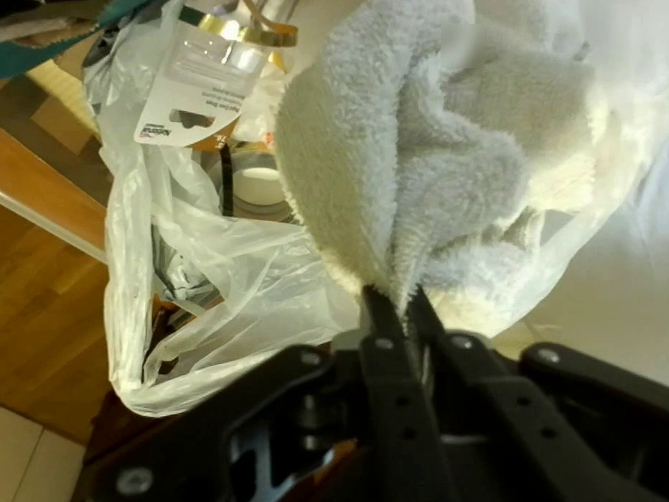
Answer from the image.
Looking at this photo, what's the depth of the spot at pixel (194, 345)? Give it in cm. 37.8 cm
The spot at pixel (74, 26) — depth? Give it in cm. 20.6 cm
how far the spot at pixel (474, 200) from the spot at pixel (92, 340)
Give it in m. 2.116 m
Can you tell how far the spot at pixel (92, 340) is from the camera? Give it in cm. 199.1 cm
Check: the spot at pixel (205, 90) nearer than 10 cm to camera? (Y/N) N
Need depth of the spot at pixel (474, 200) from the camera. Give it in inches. 6.0 in
